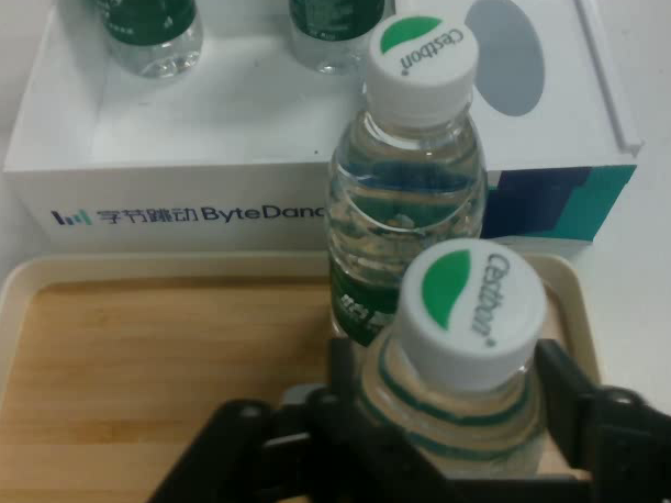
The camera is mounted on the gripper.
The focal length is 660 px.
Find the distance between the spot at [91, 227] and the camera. 35.5 cm
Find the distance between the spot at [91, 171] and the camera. 31.7 cm
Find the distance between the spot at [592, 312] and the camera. 34.7 cm
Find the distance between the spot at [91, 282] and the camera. 37.0 cm
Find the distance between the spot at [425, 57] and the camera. 18.8 cm
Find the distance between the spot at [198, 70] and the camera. 45.2 cm
